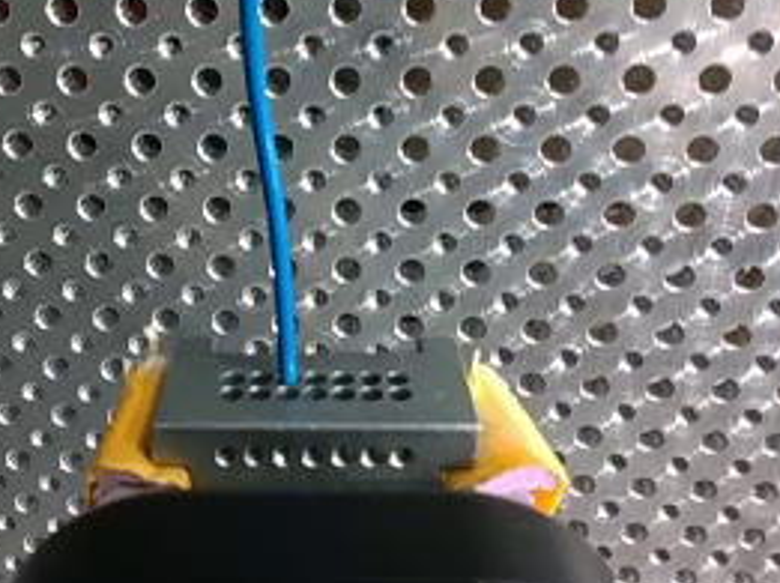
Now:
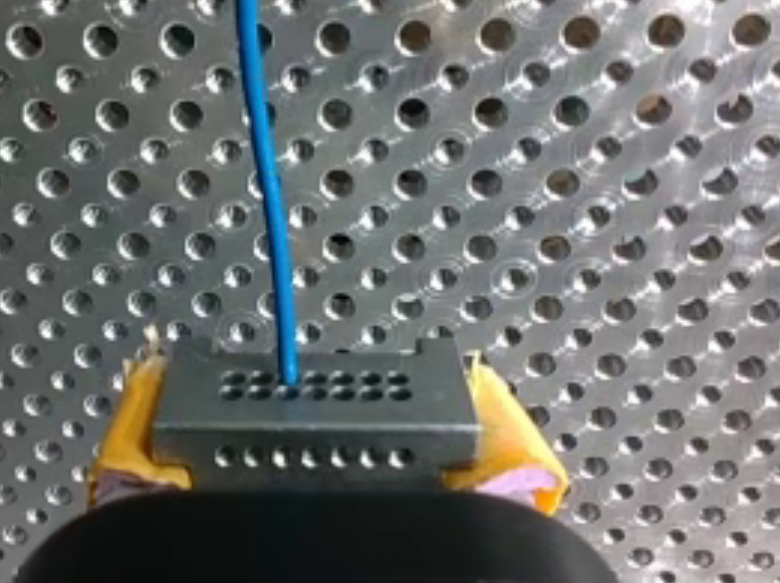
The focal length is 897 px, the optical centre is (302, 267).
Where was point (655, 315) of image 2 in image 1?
[636, 338]
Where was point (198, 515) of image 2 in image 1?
on the gripper
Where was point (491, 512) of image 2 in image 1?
on the gripper
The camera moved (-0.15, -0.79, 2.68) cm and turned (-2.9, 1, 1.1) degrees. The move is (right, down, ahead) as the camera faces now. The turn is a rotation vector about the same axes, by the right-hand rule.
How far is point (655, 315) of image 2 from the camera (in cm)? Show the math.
Same point in image 1: (636, 338)
Lens distortion: small
With the camera's turn undone = (636, 338) rotated by (2.9, -1, -1.1) degrees = (618, 286)
Parallax in x = 618 - 655 = -37 px
Pixels from centre = 618 - 302 = 316 px
Depth = (focal length * move right - pixels from centre * move ahead) / parallax = (897 * (-0.15) - 316 * 2.68) / (-37) = (-134.55 - 846.88) / (-37) = -981.43 / (-37) = 26.5 cm
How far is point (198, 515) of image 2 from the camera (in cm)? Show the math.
Same point in image 1: it moves with the camera, so can't triangulate
Depth by eye ~ 8.0 cm
